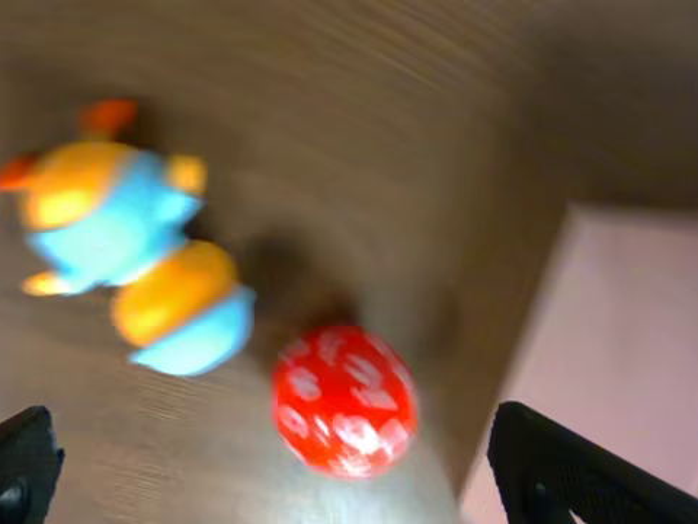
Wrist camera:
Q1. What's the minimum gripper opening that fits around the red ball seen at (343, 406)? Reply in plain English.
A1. 6.1 centimetres or so.

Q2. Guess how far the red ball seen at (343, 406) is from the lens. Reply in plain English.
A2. Approximately 18.6 centimetres.

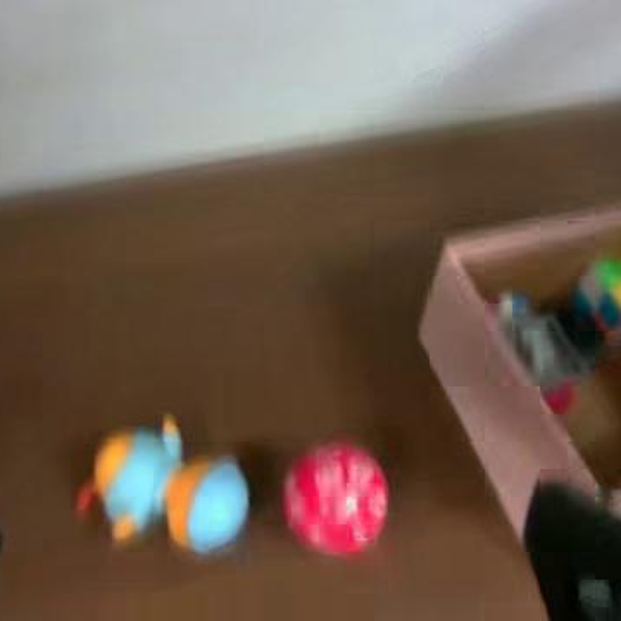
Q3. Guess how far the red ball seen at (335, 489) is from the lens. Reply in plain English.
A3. Approximately 33.0 centimetres.

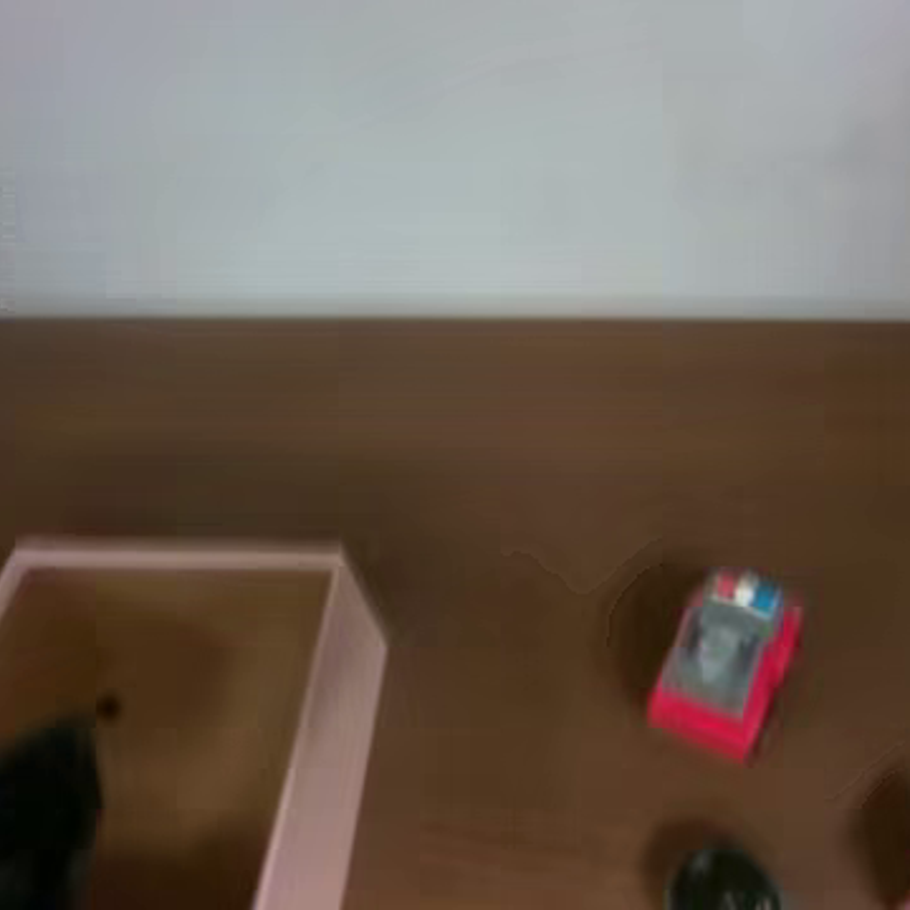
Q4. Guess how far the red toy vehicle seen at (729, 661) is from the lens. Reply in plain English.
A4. Approximately 38.4 centimetres.

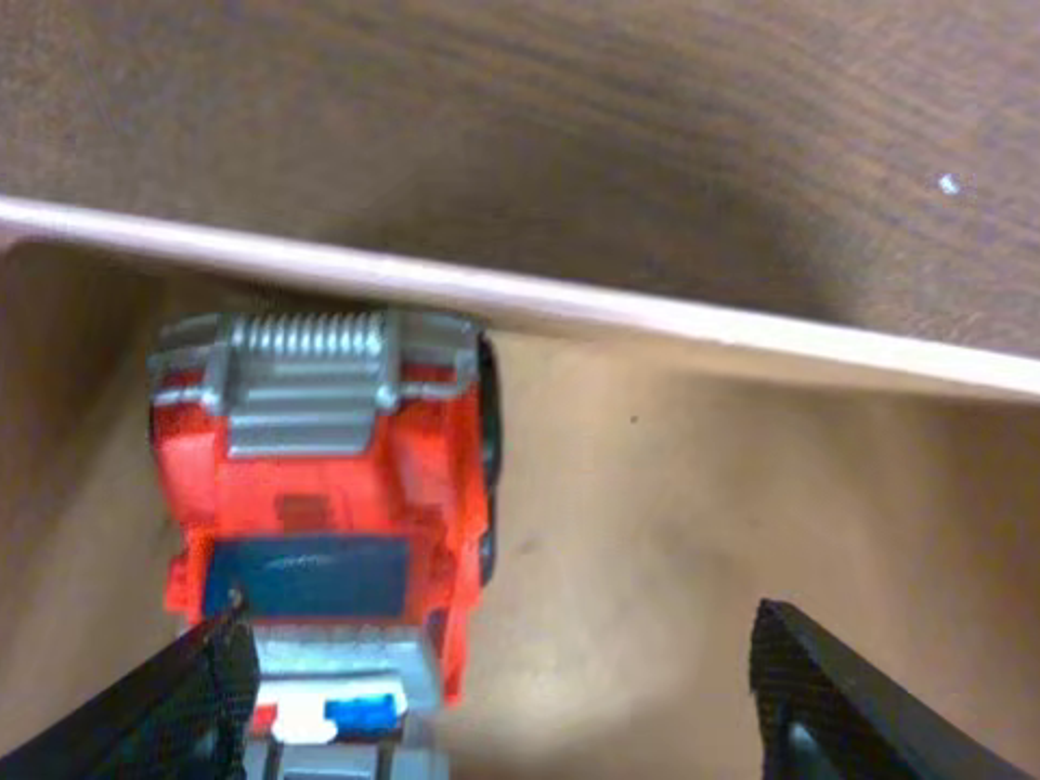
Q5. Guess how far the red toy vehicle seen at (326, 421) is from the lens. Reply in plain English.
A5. Approximately 11.1 centimetres.

